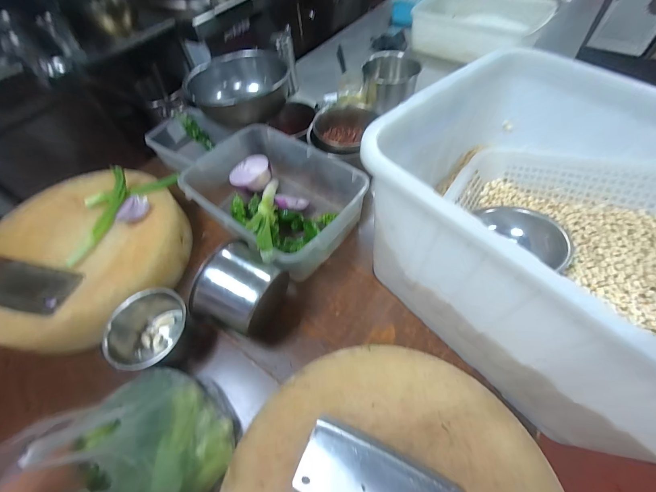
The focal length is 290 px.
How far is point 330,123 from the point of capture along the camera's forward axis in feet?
2.270

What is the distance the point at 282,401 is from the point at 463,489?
24.5cm

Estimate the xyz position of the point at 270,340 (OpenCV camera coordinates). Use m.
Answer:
(-0.106, 0.173, 0.531)

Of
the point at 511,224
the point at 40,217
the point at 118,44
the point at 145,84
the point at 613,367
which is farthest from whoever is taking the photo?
the point at 145,84

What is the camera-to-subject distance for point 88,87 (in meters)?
1.114

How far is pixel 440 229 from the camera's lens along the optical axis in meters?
0.330

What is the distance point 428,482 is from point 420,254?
27.6 centimetres

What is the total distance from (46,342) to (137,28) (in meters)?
1.420

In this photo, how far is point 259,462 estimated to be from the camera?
14.51 inches

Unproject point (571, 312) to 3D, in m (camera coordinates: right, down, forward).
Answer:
(0.209, 0.057, 0.249)

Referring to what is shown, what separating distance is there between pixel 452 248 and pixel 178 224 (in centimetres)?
53.4

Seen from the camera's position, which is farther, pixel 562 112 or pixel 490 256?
pixel 562 112

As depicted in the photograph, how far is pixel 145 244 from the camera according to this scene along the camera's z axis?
58.3 cm

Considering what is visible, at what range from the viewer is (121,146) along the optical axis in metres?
1.307

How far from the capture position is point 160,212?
61.9 centimetres

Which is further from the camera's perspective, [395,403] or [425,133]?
[425,133]

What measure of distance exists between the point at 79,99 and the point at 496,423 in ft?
5.391

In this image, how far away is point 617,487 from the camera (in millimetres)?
971

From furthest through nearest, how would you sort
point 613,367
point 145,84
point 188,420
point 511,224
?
point 145,84 → point 511,224 → point 188,420 → point 613,367

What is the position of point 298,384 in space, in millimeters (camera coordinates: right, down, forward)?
(-43, 199, 417)

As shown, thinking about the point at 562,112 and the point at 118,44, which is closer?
the point at 562,112

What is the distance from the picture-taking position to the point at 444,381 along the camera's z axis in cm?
40.6

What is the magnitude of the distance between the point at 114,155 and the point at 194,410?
1.346 metres
